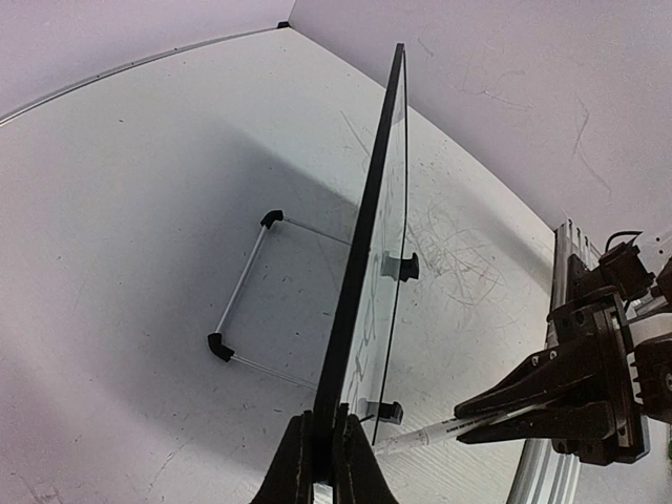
Taking pixel (146, 206) as the closer one, how much farther is pixel (332, 39)?
Answer:
roughly 369 mm
Distance, pixel (332, 39) to pixel (146, 206)?
Answer:
roughly 581 mm
how far pixel (528, 35) from pixel (247, 416)
Answer:
roughly 693 mm
Figure out whether pixel (203, 78) or pixel (285, 383) is nearer the camera.
Answer:
pixel (285, 383)
which is deeper pixel (528, 35) or pixel (247, 416)
Answer:
pixel (528, 35)
